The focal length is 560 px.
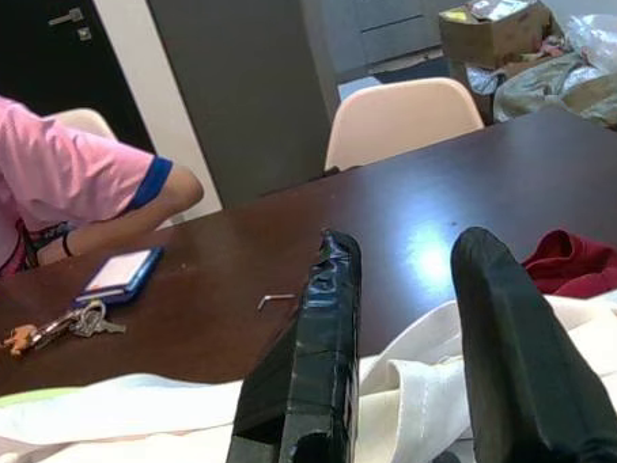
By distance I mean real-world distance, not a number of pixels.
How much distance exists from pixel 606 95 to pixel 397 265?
4.430 feet

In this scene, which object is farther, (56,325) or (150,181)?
(150,181)

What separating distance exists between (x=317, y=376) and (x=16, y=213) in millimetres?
821

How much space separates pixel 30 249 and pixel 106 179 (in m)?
0.174

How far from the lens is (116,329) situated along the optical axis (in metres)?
0.504

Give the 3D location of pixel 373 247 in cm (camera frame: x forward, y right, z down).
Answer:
(50.9, 6.1, 1.5)

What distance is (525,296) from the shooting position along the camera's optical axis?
0.245ft

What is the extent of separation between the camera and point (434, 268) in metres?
0.454

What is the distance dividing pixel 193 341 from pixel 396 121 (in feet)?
1.675

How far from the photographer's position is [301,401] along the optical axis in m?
0.066

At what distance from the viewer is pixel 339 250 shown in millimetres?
97

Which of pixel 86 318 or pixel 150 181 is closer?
pixel 86 318

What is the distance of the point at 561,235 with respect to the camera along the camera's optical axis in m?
0.352

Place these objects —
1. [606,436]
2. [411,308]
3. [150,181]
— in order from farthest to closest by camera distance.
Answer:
[150,181] > [411,308] > [606,436]

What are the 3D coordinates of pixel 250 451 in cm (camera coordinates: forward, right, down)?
(6.7, -0.7, 2.6)

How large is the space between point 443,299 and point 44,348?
0.353 meters

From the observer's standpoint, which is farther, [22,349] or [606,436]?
[22,349]

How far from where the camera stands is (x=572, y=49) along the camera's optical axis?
1743 millimetres

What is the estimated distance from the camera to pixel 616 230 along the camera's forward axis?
0.428 meters

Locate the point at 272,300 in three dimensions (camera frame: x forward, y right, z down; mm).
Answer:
(478, -30, 59)

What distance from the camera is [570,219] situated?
1.511ft

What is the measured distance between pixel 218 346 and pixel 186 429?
0.783 feet

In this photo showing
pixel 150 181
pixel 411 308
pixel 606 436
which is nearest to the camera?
pixel 606 436
